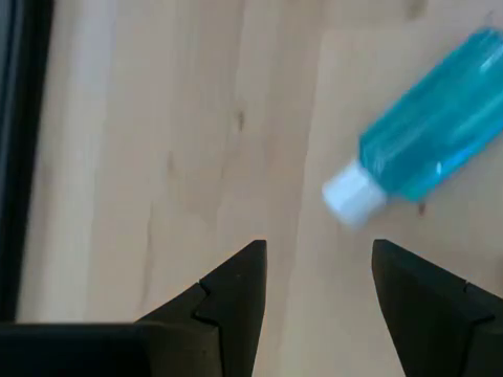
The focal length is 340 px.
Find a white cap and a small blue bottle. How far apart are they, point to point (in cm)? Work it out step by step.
White cap: pixel (354, 197), depth ≈ 14.1 cm
Small blue bottle: pixel (487, 83), depth ≈ 12.3 cm
Gap across the image ≈ 6.2 cm
Depth gap = 14.1 - 12.3 = 1.8 cm
Total distance = sqrt(gap across the image^2 + depth gap^2) = sqrt(6.2^2 + 1.8^2) = 6.5 cm
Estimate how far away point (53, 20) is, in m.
0.246
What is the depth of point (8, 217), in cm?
24.2
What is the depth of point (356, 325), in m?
0.157
